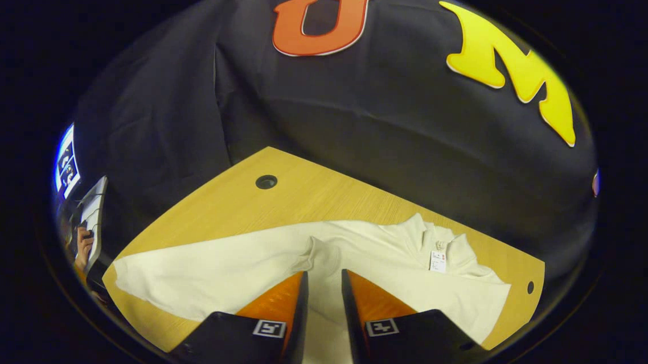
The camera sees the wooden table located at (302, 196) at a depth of 39.3 cm.
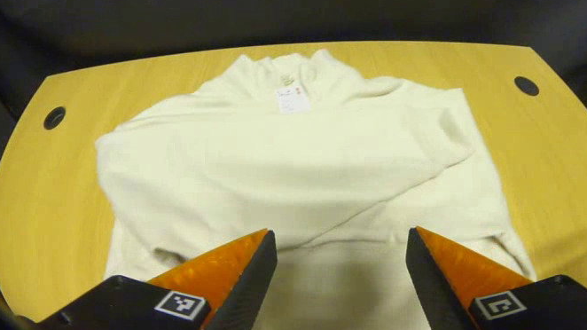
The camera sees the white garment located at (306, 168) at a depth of 28.1 cm.
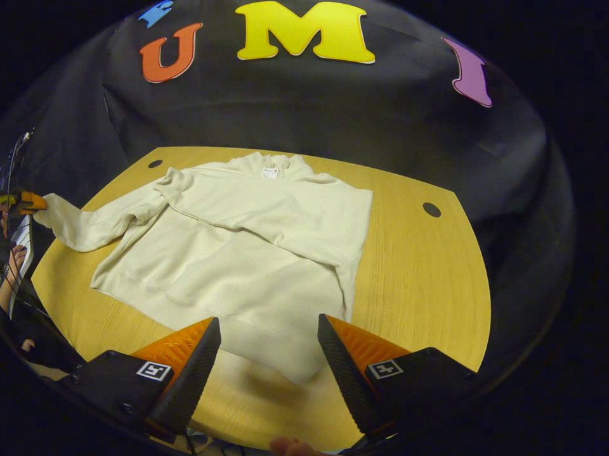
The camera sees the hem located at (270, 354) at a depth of 20.7 cm.
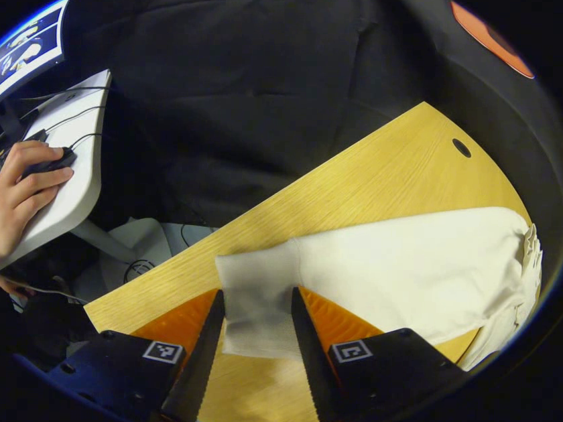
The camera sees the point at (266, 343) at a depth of 13.0 cm.
